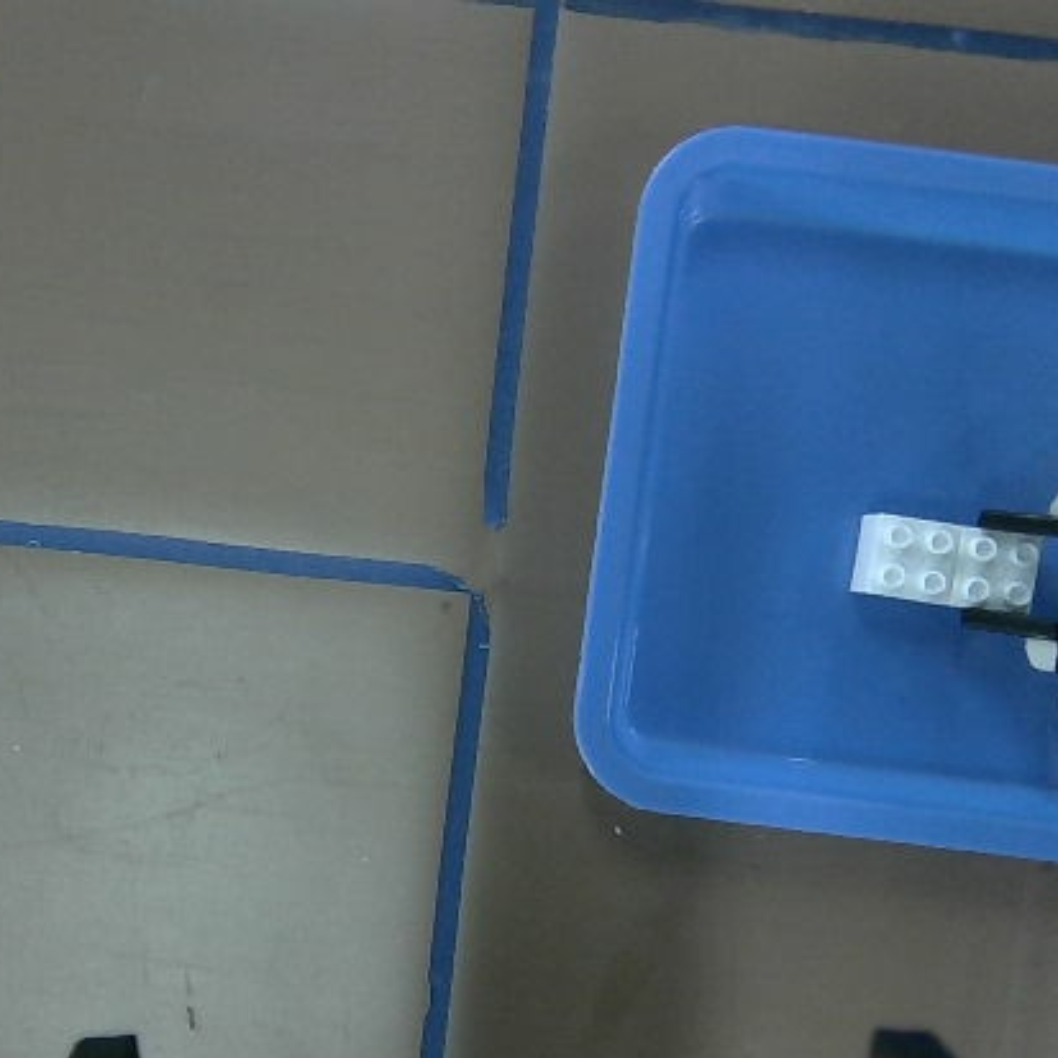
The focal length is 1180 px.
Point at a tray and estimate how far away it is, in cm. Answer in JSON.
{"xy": [823, 334], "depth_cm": 48.4}
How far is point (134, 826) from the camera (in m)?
0.50
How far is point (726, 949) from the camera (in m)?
0.49
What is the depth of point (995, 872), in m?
0.49
